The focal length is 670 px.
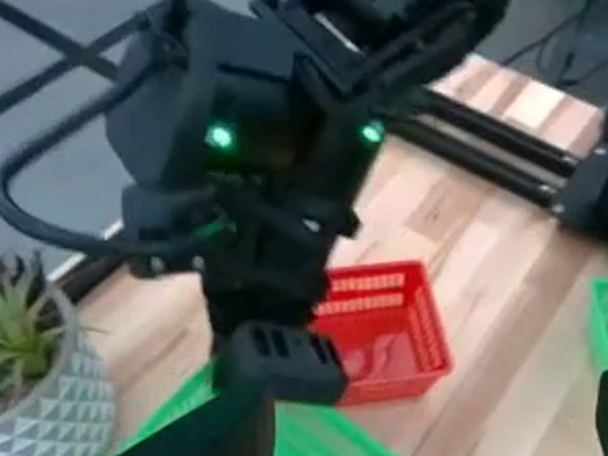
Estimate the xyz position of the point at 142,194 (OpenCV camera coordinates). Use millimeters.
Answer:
(-71, -14, 308)

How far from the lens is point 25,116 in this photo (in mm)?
2200

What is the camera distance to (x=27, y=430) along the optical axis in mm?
434

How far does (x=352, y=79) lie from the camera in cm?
28.0

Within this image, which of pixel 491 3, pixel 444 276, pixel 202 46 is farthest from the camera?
pixel 444 276

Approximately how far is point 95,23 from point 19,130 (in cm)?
59.9

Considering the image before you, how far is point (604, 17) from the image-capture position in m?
2.371

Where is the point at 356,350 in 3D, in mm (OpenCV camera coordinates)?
(47, 108, 580)

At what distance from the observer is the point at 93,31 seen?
2517 mm

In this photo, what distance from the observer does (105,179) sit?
6.586ft

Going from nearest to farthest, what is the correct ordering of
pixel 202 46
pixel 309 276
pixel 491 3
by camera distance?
pixel 202 46, pixel 491 3, pixel 309 276

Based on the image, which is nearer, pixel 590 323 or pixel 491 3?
pixel 491 3

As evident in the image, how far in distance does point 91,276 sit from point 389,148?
1.128ft

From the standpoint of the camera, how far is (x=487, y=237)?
66.5 centimetres

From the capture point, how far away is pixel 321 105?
0.949 ft

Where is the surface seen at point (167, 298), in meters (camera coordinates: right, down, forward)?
(-0.124, 0.066, 0.626)

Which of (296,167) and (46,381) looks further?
(46,381)

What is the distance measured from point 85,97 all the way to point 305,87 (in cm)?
211.9

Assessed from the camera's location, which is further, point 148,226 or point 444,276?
point 444,276

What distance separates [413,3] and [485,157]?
18.82 inches

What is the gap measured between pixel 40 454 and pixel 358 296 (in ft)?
0.907

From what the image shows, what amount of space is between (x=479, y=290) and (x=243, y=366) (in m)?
0.374

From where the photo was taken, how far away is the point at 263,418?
0.314 ft
